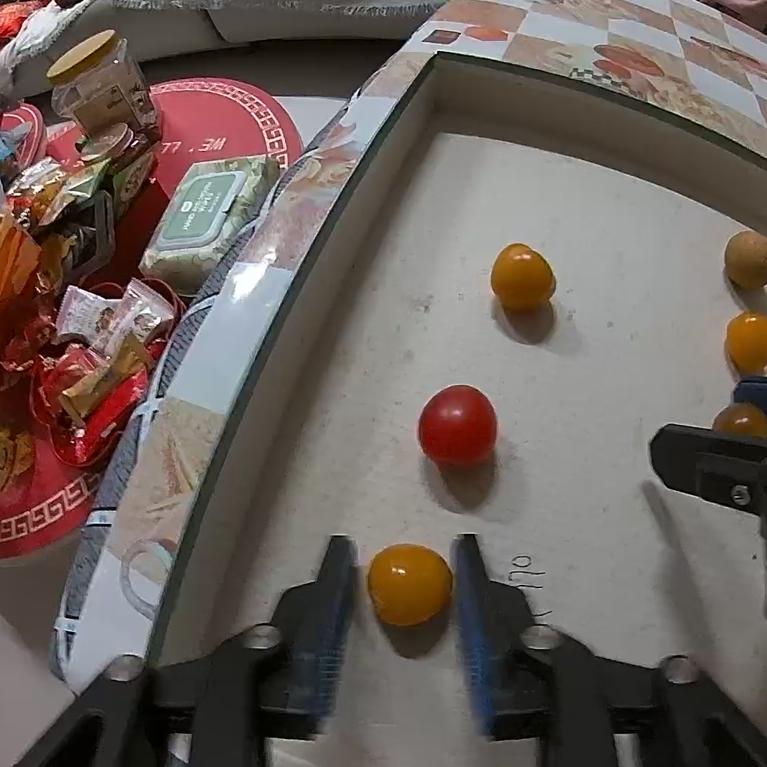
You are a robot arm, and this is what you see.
Input: The brown round fruit @ <749, 259> is fixed in place; which horizontal direction should the red tomato @ <458, 425> be shifted to reach it?
Output: Right
Input: Compared with 0.0087 metres, is the red tomato @ <458, 425> narrower?
Output: No
Input: is the yellow fruit @ <749, 340> left or right of the orange fruit @ <521, 277> in this picture?
Output: Right
Input: Compared to the dark amber fruit @ <741, 419>, does the red tomato @ <458, 425> lie to the left or the right in this wrist-camera image?
Output: Left
Input: The dark amber fruit @ <741, 419> is the target. Which way does the wipes pack @ <207, 213> have to move in the image to reach it, right or left?
Output: Right
